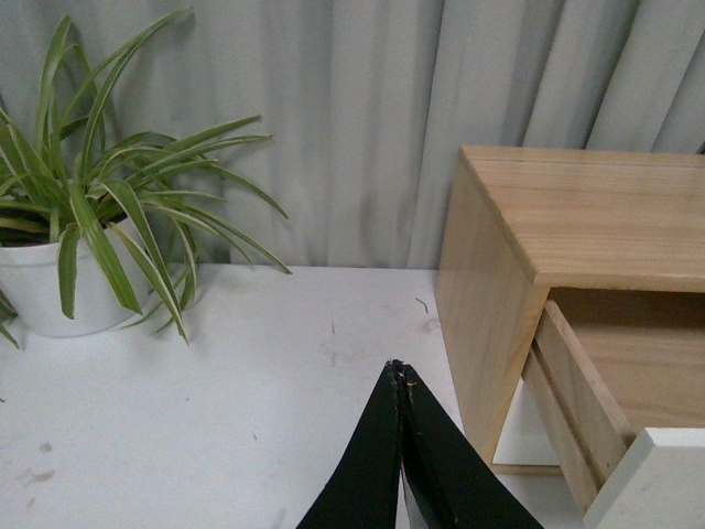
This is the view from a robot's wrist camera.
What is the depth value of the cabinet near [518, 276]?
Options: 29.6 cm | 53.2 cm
29.6 cm

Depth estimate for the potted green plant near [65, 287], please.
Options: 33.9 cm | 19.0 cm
33.9 cm

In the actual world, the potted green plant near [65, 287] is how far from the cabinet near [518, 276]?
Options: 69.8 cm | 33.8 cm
33.8 cm

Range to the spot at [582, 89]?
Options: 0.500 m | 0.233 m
0.500 m

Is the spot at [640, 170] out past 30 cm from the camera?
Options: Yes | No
Yes

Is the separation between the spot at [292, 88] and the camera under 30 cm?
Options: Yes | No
No

